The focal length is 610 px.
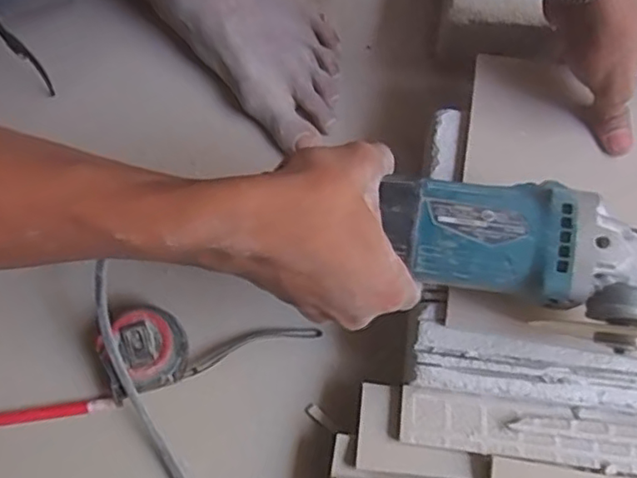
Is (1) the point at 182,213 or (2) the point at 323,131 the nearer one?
(1) the point at 182,213

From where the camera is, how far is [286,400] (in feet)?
1.531

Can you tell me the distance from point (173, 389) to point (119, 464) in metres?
0.070

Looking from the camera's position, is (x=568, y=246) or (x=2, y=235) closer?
(x=2, y=235)

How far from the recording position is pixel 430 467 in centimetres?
41.0

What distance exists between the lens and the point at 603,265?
328 mm

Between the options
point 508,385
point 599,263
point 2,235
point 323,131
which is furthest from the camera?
point 323,131

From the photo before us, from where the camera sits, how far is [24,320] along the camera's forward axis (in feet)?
1.591

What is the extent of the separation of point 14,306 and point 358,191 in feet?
1.039

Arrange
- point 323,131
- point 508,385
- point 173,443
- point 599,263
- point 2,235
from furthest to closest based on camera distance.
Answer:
1. point 323,131
2. point 173,443
3. point 508,385
4. point 599,263
5. point 2,235

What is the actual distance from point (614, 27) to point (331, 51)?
23.7 cm

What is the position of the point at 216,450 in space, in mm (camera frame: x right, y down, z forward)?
(-75, 157, 454)

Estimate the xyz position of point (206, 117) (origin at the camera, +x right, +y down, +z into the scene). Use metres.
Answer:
(-0.100, -0.108, 0.546)

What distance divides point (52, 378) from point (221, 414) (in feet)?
0.442

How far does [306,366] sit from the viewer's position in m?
0.474

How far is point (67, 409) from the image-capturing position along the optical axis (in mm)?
466

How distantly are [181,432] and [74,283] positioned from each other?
0.150 meters

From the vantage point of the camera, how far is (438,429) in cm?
41.3

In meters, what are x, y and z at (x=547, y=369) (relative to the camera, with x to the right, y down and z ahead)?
(0.151, 0.086, 0.404)

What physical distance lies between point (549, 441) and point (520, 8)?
0.322 m

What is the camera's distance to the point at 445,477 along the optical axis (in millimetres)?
407

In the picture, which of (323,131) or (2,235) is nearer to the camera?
(2,235)

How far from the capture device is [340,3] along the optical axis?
22.65 inches
